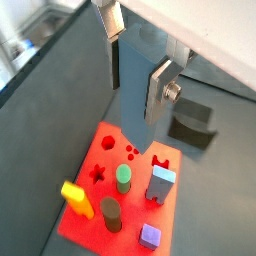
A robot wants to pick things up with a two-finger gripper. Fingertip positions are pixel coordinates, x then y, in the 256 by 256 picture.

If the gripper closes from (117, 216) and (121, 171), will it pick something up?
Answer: No

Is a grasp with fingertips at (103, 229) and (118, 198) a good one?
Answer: Yes

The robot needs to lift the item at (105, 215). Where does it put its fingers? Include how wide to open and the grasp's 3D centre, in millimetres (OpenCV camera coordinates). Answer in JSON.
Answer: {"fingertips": [[96, 219], [125, 208]], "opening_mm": 51, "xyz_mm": [-24, 111, 272]}

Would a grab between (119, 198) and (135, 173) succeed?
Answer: Yes

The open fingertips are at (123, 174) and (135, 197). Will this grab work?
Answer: No

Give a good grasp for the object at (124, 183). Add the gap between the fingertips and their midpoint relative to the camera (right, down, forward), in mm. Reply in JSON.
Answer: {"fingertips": [[111, 180], [135, 181]], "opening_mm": 53, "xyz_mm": [-3, 87, 352]}

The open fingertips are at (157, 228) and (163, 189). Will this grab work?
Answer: No

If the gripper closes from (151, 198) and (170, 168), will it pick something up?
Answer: Yes

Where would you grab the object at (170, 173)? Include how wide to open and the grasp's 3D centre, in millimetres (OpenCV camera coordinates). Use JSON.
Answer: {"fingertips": [[143, 180], [177, 184]], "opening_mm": 66, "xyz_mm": [68, 77, 300]}

